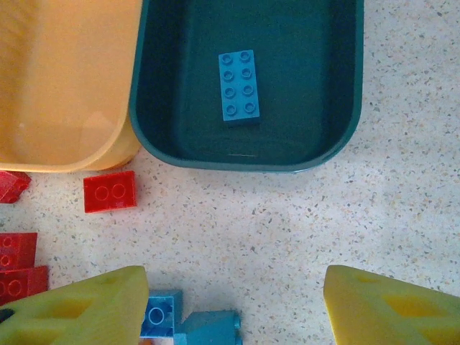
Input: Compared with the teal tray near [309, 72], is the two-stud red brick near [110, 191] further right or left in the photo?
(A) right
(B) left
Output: B
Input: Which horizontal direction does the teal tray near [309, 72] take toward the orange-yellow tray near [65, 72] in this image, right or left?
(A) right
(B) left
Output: B
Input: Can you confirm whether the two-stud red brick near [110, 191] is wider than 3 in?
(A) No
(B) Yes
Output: A
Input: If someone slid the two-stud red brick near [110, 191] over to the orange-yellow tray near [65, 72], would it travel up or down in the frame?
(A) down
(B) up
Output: B
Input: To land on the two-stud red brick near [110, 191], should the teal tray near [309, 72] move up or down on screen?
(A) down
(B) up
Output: A
